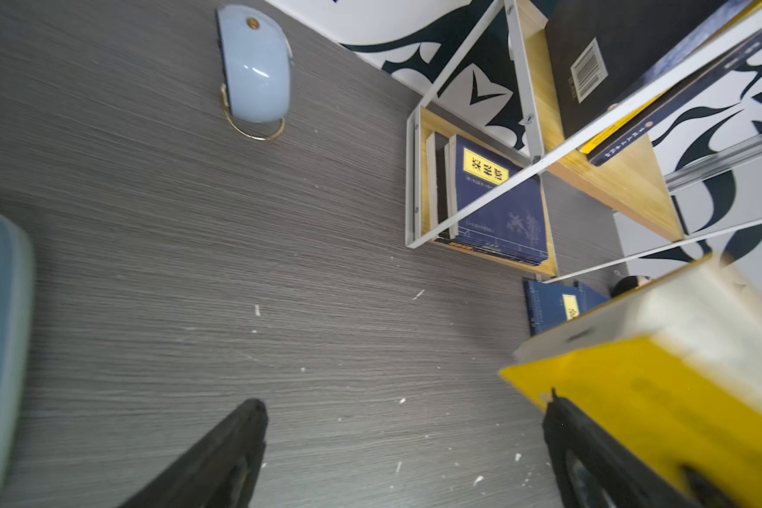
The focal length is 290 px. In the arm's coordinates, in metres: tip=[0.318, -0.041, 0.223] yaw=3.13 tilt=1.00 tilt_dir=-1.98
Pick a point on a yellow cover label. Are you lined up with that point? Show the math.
Yellow cover label: at (478, 166)
Spot straight below the gripper: (276, 400)
Error right in the image ≈ 0.201 m
Error up in the image ≈ 0.265 m
Image right, in the arm's axes = (cos(yaw), sin(yaw)) = (cos(3.13), sin(3.13)) = (-1.000, 0.012)
Image up, in the arm's axes = (-sin(yaw), cos(yaw)) = (-0.012, -1.000)
Move = error right × image right + error up × image up = 0.201 × (-1.000, 0.012) + 0.265 × (-0.012, -1.000) = (-0.204, -0.263) m
New position = tip + move = (0.318, -0.041) + (-0.204, -0.263) = (0.114, -0.304) m
Distance to move = √((-0.204)² + (-0.263)²) = 0.333 m
Lined up (within 0.02 m)? 0.333 ≥ 0.02, so no
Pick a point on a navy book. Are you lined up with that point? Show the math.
Navy book: at (504, 227)
Spot straight below the gripper: (276, 400)
Error right in the image ≈ 0.251 m
Error up in the image ≈ 0.197 m
Image right, in the arm's axes = (cos(yaw), sin(yaw)) = (cos(3.13), sin(3.13)) = (-1.000, 0.012)
Image up, in the arm's axes = (-sin(yaw), cos(yaw)) = (-0.012, -1.000)
Move = error right × image right + error up × image up = 0.251 × (-1.000, 0.012) + 0.197 × (-0.012, -1.000) = (-0.253, -0.194) m
New position = tip + move = (0.318, -0.041) + (-0.253, -0.194) = (0.065, -0.235) m
Distance to move = √((-0.253)² + (-0.194)²) = 0.319 m
Lined up (within 0.02 m)? 0.319 ≥ 0.02, so no
